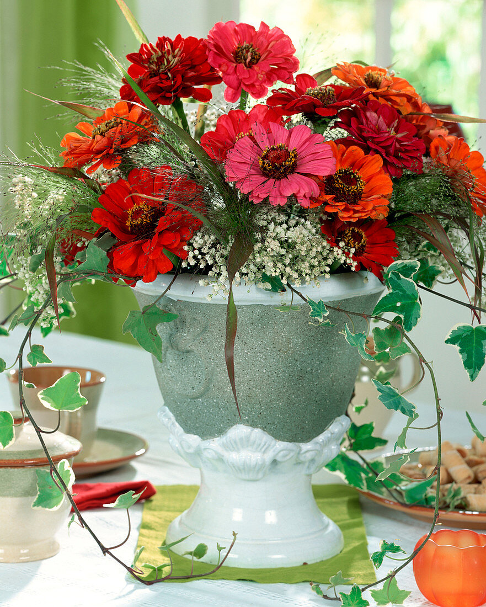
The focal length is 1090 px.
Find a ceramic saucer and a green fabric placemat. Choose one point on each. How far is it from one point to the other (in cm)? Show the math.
Ceramic saucer: pixel (109, 452), depth ≈ 108.5 cm
Green fabric placemat: pixel (315, 571), depth ≈ 87.1 cm
Offset in the image plane ≈ 20.3 cm
Depth offset = 108.5 - 87.1 = 21.4 cm
Straight-line distance = √(offset in the image plane² + depth offset²) = √(20.3² + 21.4²) = 29.5 cm
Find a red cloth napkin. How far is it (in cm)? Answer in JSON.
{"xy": [108, 492], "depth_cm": 99.3}
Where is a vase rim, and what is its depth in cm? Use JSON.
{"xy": [262, 296], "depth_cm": 83.3}
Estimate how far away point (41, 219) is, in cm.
86.4
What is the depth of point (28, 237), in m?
0.874
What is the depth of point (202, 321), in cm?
85.6
